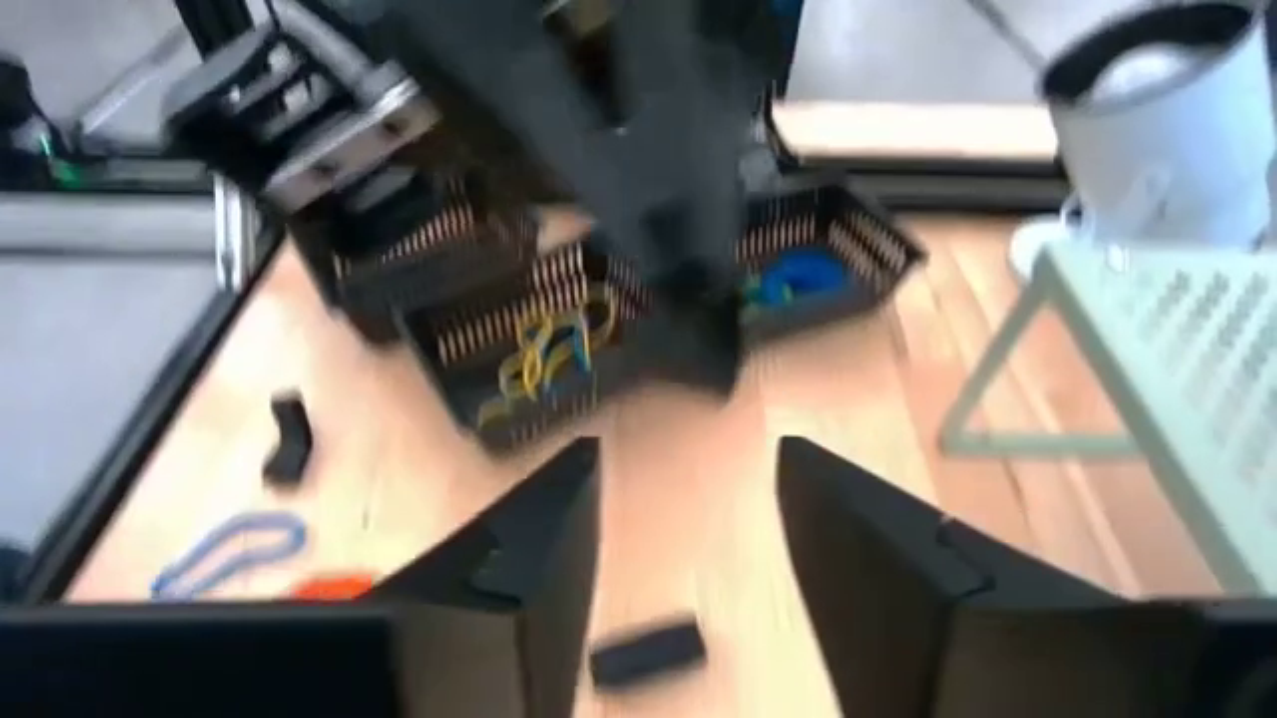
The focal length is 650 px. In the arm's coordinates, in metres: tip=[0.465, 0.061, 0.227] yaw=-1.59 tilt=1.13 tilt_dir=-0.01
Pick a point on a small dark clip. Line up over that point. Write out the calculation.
Small dark clip: pixel (649, 649)
Going straight down, the gripper lands: below the image
Error right in the image ≈ -0.008 m
Error up in the image ≈ 0.049 m
Image right, in the arm's axes = (cos(yaw), sin(yaw)) = (cos(-1.59), sin(-1.59)) = (-0.019, -1.000)
Image up, in the arm's axes = (-sin(yaw), cos(yaw)) = (1.000, -0.019)
Move = error right · image right + error up · image up = -0.008 · (-0.019, -1.000) + 0.049 · (1.000, -0.019) = (0.049, 0.007) m
Target = tip + move = (0.465, 0.061) + (0.049, 0.007) = (0.514, 0.068) m
Distance to move = √(0.049² + 0.007²) = 0.049 m
Lined up before the move (within 0.02 m)? 0.049 ≥ 0.02, so no
